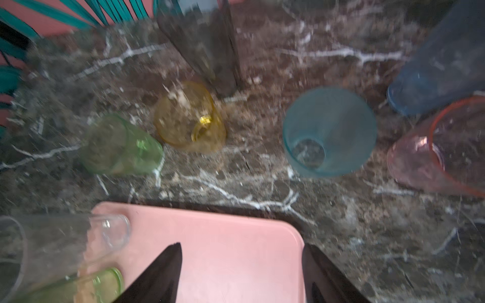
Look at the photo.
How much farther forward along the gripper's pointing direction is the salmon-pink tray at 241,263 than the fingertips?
about 10.1 centimeters
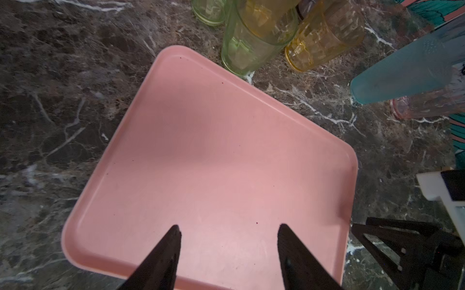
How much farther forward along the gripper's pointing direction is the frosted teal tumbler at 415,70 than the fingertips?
about 20.4 centimeters
